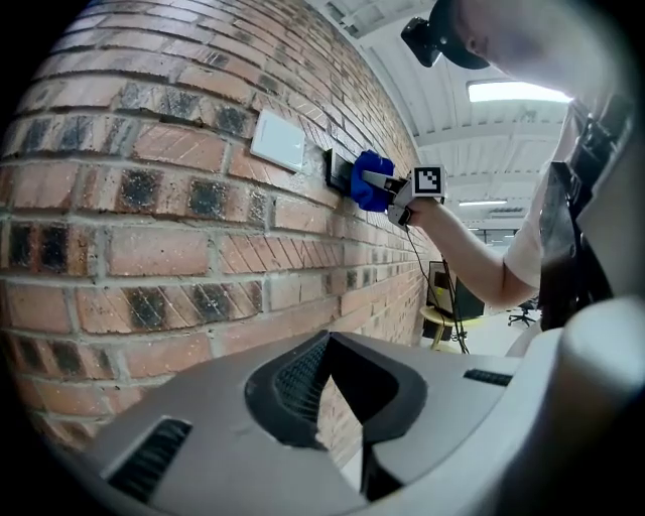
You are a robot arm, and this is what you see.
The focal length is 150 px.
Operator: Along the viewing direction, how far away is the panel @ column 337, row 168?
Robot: 30.2 cm.
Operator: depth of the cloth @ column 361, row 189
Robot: 33.9 cm.
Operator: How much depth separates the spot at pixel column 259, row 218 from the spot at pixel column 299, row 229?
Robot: 5.3 cm.
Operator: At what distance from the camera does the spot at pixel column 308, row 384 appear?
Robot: 7.4 cm.
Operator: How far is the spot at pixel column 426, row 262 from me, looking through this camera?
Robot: 170.2 cm.
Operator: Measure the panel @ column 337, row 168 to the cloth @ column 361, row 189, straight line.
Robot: 7.7 cm.
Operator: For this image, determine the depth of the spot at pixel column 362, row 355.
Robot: 7.3 cm.
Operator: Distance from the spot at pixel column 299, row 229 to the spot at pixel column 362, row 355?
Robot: 21.3 cm.
